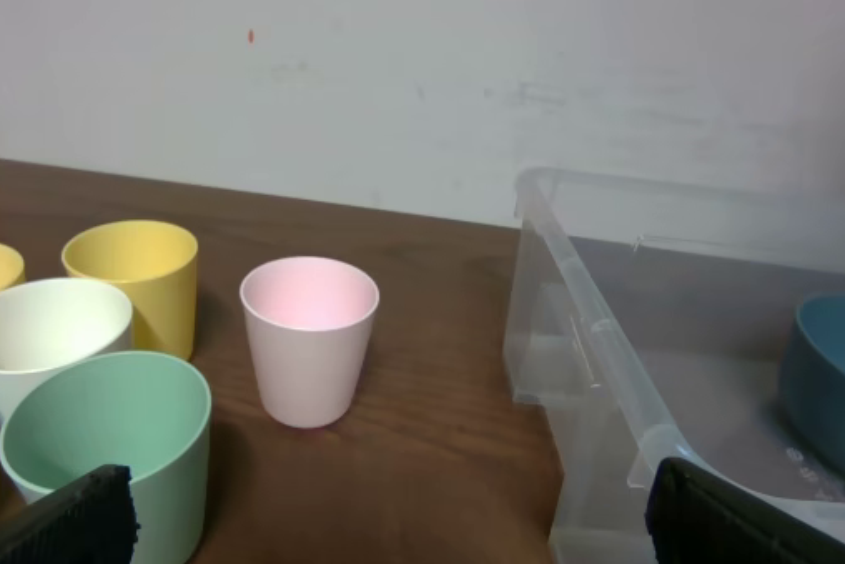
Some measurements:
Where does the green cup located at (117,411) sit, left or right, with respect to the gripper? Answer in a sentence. The green cup located at (117,411) is positioned to the gripper's left.
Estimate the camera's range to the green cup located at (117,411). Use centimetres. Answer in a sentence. Relative to the camera, the green cup located at (117,411) sits at a depth of 25.4 cm.
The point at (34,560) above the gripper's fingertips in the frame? No.
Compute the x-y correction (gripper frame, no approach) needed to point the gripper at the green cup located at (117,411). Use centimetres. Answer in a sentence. To center the green cup located at (117,411) on the tool axis, the gripper moves 12.4 cm left and 8.7 cm down.
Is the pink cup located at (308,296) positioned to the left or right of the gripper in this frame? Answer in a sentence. The lateral correction needed for the pink cup located at (308,296) is to the left.
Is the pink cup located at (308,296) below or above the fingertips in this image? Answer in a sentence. The pink cup located at (308,296) appears above the fingertips in the image.
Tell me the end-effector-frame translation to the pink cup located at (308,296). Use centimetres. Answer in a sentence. The hand-frame displacement from the fingertips to the pink cup located at (308,296) is 4.6 cm left, 7.7 cm down and 23.7 cm forward.
